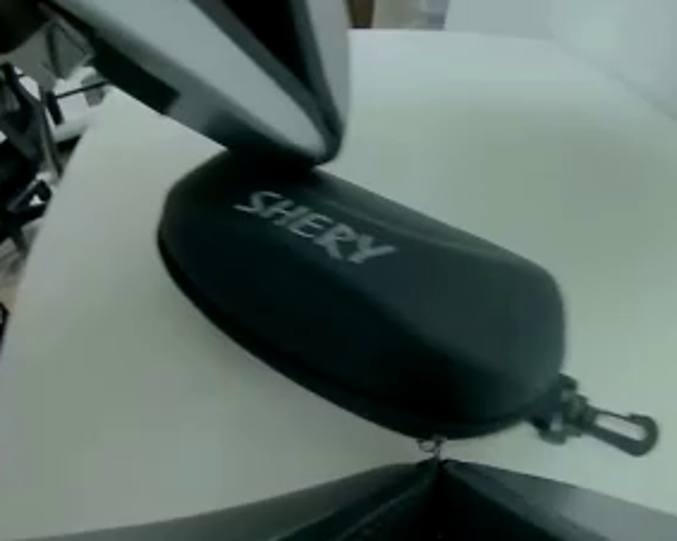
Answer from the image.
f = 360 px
**How far off is the point at (130, 159) from the clip located at (611, 427)?**
About 12.5 inches, straight-line.

**What distance is there between the point at (125, 420) and the point at (285, 302)?**
It's about 3.5 inches.

**Judge whether the clip located at (611, 427) lies more than 10 inches away from the camera.**
No.

**At what distance from the camera does the point at (175, 465) appear?**
Depth: 4.8 inches.

**closest to cam between the point at (594, 111) and the point at (407, 362)?**
It's the point at (407, 362).

